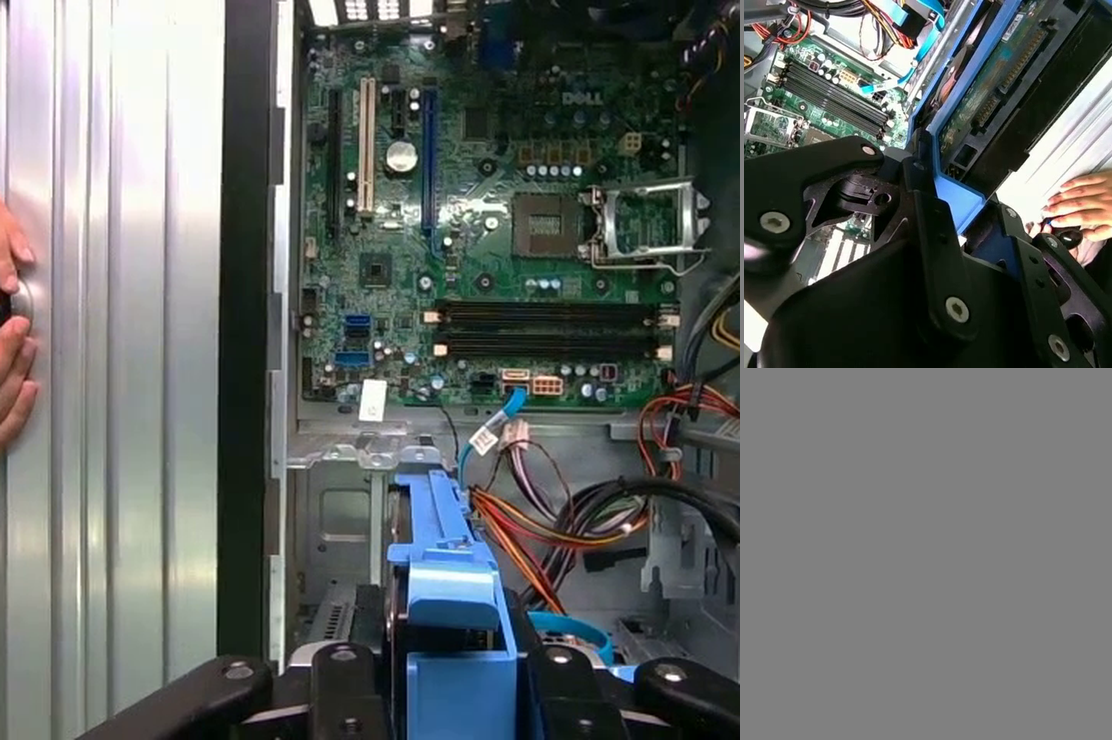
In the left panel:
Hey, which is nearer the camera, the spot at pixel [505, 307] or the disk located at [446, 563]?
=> Going with the disk located at [446, 563].
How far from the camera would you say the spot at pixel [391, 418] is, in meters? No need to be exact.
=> The spot at pixel [391, 418] sits about 0.40 m away.
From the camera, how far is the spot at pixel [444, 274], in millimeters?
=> Around 393 mm.
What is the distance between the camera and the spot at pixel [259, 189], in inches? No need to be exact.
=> Approximately 10 in.
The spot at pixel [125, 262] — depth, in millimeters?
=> Approximately 427 mm.
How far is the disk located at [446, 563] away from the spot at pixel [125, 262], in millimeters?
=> Just about 370 mm.
